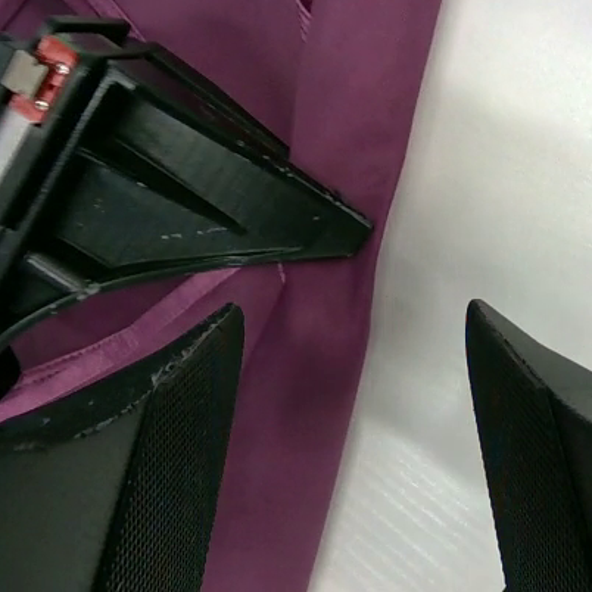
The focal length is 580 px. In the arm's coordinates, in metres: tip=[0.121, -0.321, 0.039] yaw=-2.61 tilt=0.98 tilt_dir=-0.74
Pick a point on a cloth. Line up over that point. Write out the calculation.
Cloth: at (304, 9)
Going straight down, the gripper lands at: (392, 304)
Offset right in the image ≈ -0.027 m
Offset up in the image ≈ 0.095 m
Image right, in the arm's axes = (cos(yaw), sin(yaw)) = (cos(-2.61), sin(-2.61)) = (-0.862, -0.507)
Image up, in the arm's axes = (-sin(yaw), cos(yaw)) = (0.507, -0.862)
Move = offset right × image right + offset up × image up = -0.027 × (-0.862, -0.507) + 0.095 × (0.507, -0.862) = (0.071, -0.068) m
Goal = tip + move = (0.121, -0.321) + (0.071, -0.068) = (0.192, -0.389) m
Distance to move = √(0.071² + (-0.068)²) = 0.098 m
Lined up before moving (within 0.02 m)? 0.098 ≥ 0.02, so no
